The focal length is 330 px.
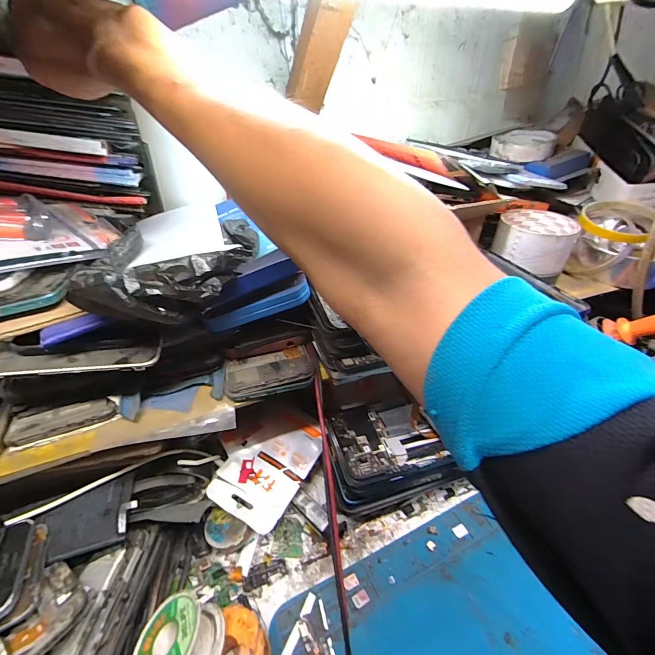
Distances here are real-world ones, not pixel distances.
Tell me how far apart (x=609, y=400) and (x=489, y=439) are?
0.117ft

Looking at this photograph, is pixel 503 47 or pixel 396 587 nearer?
pixel 396 587

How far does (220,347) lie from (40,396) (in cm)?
13.2

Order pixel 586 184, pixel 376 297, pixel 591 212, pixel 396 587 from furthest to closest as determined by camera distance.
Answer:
pixel 586 184, pixel 591 212, pixel 396 587, pixel 376 297

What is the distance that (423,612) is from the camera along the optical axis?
26.5 cm

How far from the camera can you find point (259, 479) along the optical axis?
318mm

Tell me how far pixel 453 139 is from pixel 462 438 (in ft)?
1.917

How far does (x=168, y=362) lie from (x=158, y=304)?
89 millimetres

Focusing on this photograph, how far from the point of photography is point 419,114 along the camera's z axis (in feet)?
1.656

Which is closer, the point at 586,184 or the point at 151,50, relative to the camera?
the point at 151,50

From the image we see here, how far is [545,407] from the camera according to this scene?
0.342 feet

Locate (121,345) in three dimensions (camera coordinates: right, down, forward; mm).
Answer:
(-151, 13, 240)

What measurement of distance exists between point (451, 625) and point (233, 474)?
0.712 feet

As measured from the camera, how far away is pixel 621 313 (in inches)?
19.55

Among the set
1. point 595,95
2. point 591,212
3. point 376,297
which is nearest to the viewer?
point 376,297

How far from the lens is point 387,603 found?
27.4 centimetres

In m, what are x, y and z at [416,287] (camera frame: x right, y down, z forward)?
(0.035, -0.016, 0.129)

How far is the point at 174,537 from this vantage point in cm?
30.2

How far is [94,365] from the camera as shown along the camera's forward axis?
22.2 cm

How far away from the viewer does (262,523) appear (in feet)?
0.960

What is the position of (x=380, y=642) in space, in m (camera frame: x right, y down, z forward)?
(0.041, 0.245, 0.256)

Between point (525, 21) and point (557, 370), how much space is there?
0.632 m

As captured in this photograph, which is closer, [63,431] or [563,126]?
[63,431]
